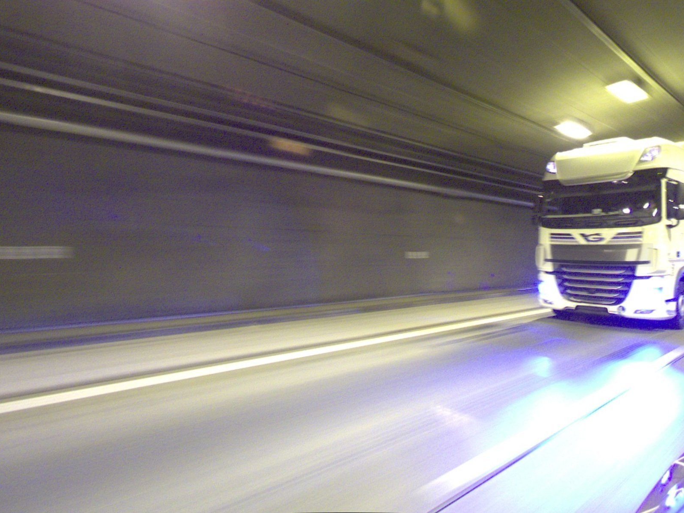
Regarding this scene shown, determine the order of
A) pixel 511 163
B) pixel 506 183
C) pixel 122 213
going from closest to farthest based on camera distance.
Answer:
pixel 122 213, pixel 511 163, pixel 506 183

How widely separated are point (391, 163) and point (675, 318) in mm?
7471

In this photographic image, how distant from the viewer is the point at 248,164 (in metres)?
10.0

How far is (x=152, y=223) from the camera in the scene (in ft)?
28.3

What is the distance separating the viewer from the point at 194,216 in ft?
30.1

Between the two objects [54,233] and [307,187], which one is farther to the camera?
[307,187]

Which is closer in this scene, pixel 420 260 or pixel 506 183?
pixel 420 260

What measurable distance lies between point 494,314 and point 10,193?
9.99m

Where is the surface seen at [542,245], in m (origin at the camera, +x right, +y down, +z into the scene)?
(4.57, -0.24, 9.60)

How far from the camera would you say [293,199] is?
35.5 ft

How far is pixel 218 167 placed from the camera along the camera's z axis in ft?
31.3

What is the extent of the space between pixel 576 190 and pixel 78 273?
1027 centimetres

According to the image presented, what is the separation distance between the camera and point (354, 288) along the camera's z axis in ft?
39.3

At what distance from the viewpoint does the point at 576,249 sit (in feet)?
30.0

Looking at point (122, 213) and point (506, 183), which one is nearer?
point (122, 213)

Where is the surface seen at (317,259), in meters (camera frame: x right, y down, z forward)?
(-0.64, 0.08, 11.27)

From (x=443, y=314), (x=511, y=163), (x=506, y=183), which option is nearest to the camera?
(x=443, y=314)

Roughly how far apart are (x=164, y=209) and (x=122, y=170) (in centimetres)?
104

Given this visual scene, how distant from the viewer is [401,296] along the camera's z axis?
13.3 m

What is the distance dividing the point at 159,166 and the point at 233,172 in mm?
1627

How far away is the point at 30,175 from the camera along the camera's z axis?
7.36 m

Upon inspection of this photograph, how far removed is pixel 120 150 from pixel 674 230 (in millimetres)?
10799

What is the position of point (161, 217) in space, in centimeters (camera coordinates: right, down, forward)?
(-370, -76, 874)
